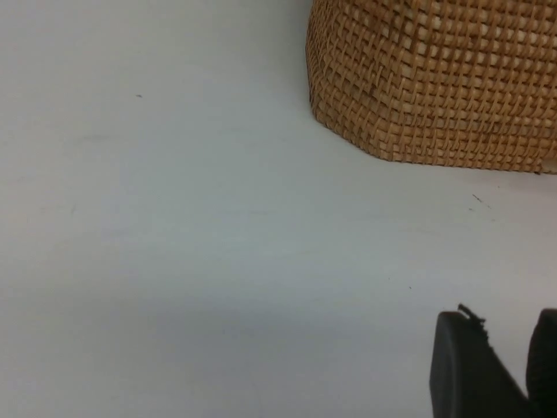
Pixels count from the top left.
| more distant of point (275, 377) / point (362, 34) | Point (362, 34) |
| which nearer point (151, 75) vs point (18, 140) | Point (18, 140) |
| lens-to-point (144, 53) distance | 37.8 cm |
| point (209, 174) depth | 29.9 cm |
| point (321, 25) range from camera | 34.7 cm |
